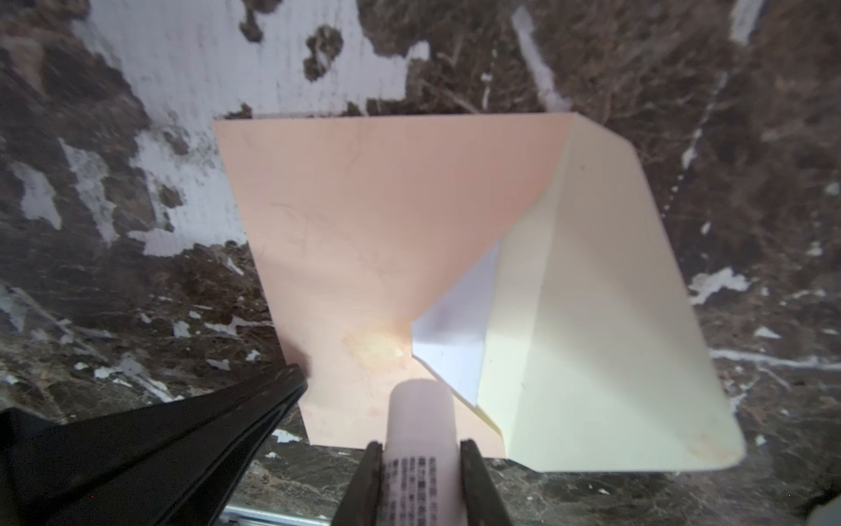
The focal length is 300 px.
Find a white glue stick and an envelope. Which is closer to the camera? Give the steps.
White glue stick: pixel (422, 497), depth ≈ 7.3 cm
Envelope: pixel (462, 250), depth ≈ 10.7 cm
Depths: 7.3 < 10.7
Closer: white glue stick
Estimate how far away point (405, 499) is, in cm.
7.3
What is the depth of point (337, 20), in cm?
8.1
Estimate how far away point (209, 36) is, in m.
0.084
